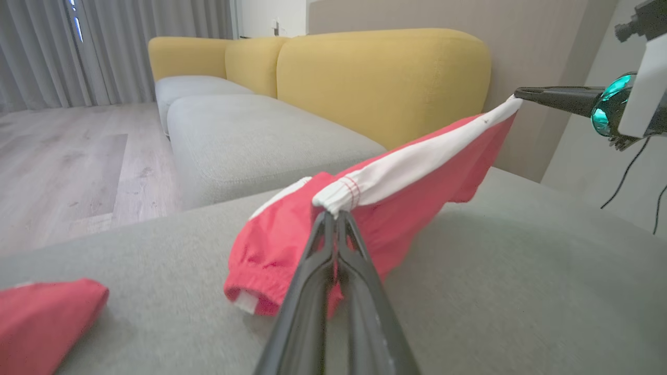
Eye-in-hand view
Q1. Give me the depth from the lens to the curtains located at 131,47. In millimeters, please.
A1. 2536 mm

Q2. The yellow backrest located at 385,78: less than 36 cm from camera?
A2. no

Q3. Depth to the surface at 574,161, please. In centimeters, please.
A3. 89.2 cm

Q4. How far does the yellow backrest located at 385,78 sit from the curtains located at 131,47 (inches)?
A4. 121.4 in

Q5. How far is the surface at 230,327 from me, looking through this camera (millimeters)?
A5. 199 mm

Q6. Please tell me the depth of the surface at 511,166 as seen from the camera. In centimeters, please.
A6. 84.1 cm

